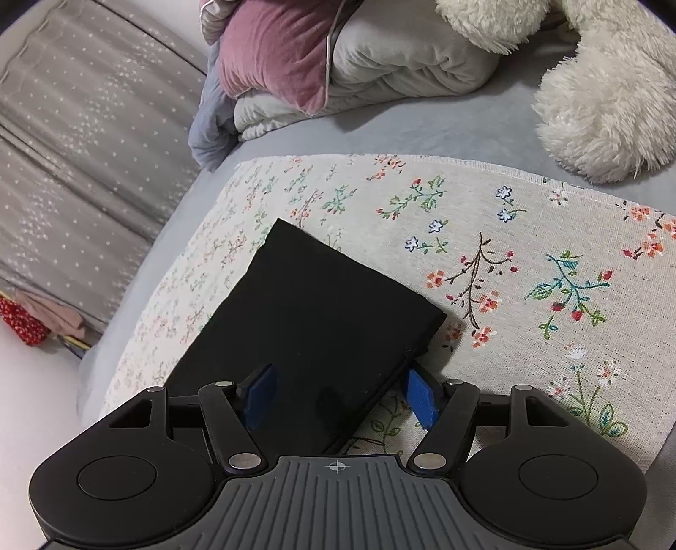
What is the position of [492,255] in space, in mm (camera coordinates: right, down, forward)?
(73, -20, 138)

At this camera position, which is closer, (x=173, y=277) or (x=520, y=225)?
(x=520, y=225)

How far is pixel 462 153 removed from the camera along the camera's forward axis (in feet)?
0.578

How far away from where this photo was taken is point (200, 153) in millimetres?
882

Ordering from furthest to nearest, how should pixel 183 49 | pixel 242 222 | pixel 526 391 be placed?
pixel 183 49, pixel 242 222, pixel 526 391

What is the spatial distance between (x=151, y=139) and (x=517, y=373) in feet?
8.029

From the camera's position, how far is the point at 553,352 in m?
0.102

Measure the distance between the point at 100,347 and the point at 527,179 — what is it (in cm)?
151.7

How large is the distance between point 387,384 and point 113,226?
2.434 metres

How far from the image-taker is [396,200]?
19.6 centimetres

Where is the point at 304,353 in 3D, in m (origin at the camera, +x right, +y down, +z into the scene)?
(-0.019, 0.031, 0.166)

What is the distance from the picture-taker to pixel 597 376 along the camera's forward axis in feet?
0.277

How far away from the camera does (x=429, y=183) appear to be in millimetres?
184

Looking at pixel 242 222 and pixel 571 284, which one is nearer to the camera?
pixel 571 284

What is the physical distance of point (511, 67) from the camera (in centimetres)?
18.0

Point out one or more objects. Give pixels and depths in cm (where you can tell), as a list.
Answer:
- white plush toy (600, 97)
- pink pillow (279, 55): 25.9 cm

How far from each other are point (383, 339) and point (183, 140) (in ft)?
7.754

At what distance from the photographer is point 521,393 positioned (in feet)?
0.263
